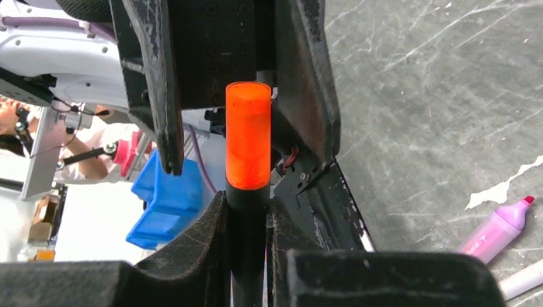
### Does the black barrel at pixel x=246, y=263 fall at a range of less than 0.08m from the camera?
No.

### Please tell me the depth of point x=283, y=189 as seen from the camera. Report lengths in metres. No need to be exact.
About 0.52m.

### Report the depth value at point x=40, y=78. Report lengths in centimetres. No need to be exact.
About 37cm.

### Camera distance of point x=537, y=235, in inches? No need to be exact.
About 10in.

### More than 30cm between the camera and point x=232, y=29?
No.

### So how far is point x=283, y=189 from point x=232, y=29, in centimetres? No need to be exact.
About 38cm.

